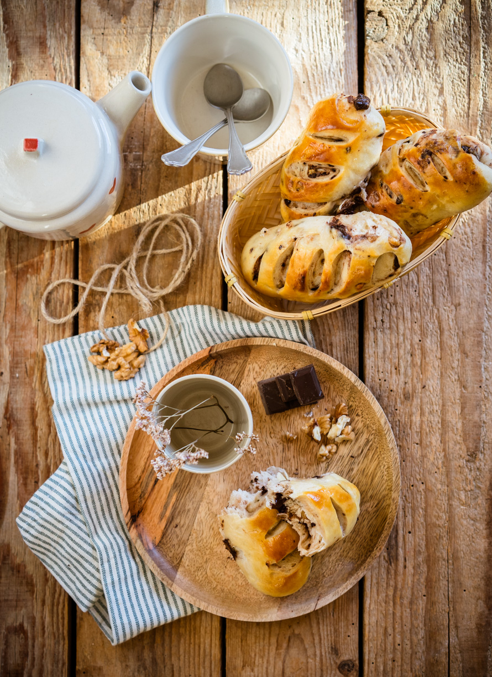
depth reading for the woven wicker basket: 574 millimetres
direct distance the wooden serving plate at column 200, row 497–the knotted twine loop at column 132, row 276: 221 millimetres
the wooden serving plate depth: 554 millimetres
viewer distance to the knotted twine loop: 576 millimetres
